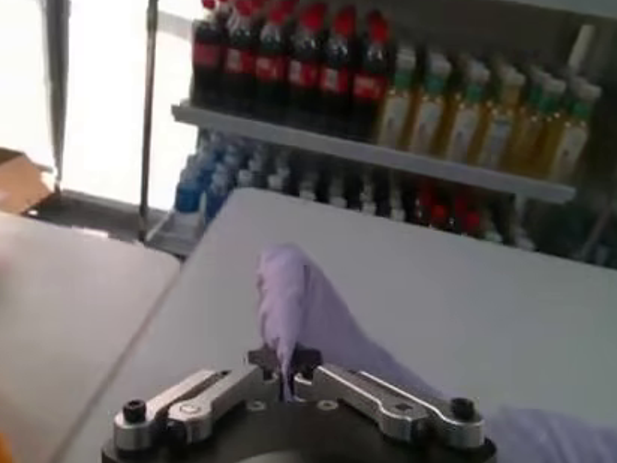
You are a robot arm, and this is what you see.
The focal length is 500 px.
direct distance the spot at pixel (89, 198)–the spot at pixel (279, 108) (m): 1.152
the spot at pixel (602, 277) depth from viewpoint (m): 0.578
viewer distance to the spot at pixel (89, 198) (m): 1.906
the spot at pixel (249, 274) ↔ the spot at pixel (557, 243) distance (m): 0.951
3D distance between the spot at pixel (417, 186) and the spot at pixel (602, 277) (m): 0.732
